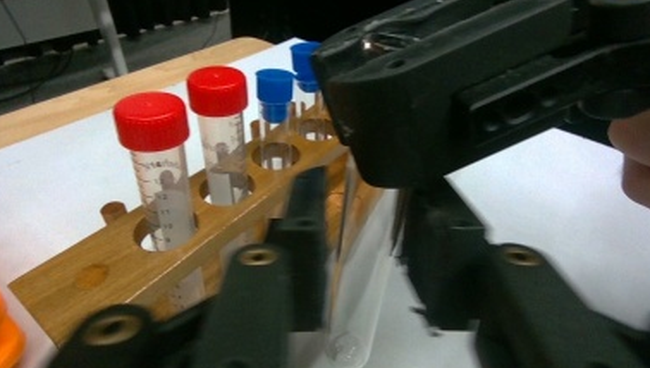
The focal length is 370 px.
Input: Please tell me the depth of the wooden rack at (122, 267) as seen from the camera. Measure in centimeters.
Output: about 12.4 cm
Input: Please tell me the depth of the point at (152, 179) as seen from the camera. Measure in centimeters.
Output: about 12.1 cm
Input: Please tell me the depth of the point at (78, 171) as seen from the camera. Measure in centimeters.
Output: about 28.7 cm
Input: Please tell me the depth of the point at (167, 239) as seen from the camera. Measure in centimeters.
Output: about 13.4 cm
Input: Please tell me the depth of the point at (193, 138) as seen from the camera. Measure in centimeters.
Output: about 32.8 cm
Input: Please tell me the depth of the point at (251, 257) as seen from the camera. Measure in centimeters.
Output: about 7.3 cm
